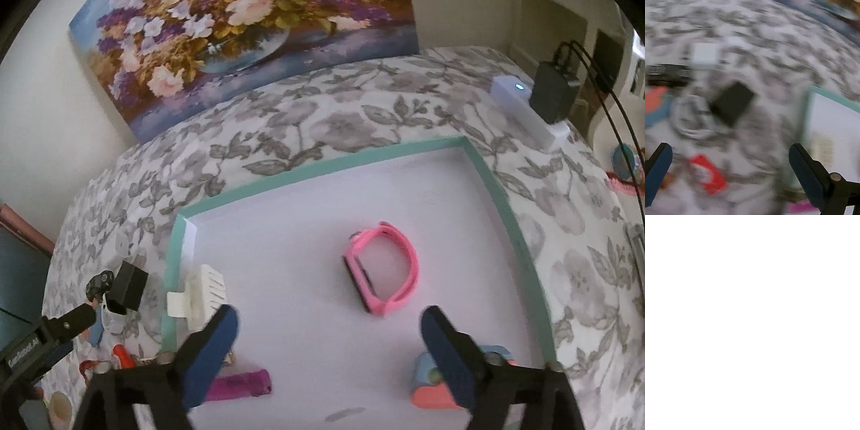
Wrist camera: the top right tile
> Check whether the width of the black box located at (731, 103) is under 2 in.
Yes
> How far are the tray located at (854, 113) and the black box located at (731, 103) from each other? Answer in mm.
About 230 mm
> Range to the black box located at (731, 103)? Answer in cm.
About 19.2 cm
